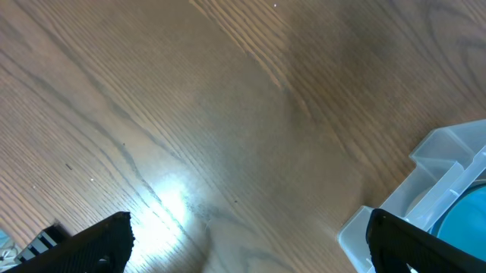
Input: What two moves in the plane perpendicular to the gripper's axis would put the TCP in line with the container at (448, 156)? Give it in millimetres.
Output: right 312 / down 119
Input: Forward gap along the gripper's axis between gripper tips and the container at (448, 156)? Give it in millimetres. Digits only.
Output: 253
